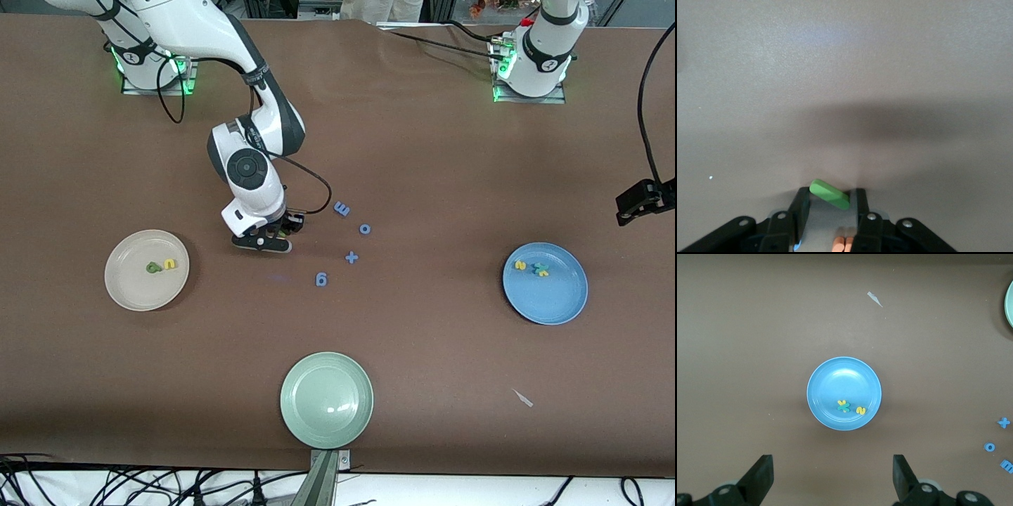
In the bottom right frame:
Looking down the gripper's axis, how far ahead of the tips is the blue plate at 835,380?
The remaining forward travel before the fingers are even with the blue plate at 835,380 is 39.3 centimetres.
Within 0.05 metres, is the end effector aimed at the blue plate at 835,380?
yes
